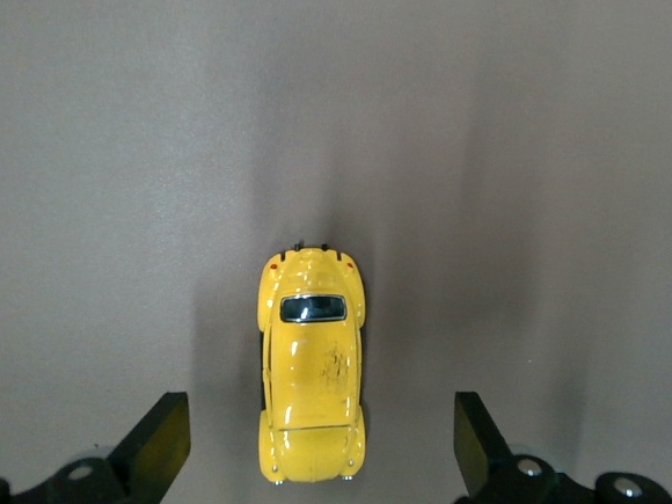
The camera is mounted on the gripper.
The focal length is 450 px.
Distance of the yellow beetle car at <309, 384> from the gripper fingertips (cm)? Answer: 0.8 centimetres, roughly.
